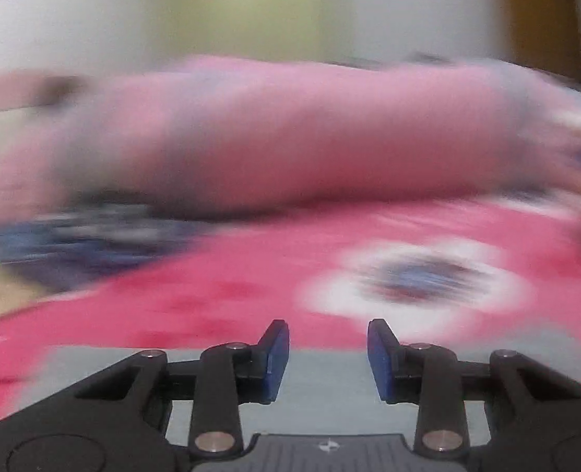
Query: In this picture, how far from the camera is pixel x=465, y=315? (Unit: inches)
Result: 14.2 in
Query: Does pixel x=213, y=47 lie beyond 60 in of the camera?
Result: Yep
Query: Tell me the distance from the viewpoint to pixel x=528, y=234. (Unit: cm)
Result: 51.1 cm
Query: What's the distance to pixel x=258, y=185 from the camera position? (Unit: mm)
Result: 730 mm
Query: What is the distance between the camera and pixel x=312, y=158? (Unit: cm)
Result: 68.7 cm
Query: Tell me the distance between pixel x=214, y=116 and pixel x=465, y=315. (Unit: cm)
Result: 53.8 cm
